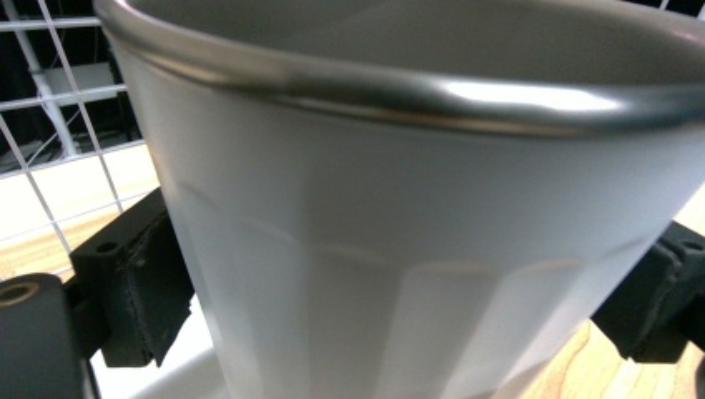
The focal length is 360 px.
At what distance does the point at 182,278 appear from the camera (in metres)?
0.079

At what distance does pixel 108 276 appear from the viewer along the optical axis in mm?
63

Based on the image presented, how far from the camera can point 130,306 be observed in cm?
6.5

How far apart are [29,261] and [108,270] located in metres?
0.219

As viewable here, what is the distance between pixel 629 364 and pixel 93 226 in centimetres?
33.3

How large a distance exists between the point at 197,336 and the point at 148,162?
22.2 cm

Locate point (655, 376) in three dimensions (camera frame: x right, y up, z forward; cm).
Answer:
(15.1, -8.8, 17.9)

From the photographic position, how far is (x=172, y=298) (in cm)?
7.6

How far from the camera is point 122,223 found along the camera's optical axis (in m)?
0.071

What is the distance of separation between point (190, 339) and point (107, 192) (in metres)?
0.184

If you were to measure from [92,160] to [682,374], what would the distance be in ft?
1.455

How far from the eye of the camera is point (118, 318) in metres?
0.066

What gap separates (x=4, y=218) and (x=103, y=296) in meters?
0.271

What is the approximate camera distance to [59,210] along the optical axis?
260mm

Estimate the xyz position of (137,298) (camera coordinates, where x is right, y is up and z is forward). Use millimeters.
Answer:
(-40, -18, 66)

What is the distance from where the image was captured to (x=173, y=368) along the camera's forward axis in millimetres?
151

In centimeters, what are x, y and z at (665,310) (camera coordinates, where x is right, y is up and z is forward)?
(5.7, -2.0, 6.5)

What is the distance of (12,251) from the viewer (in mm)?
223
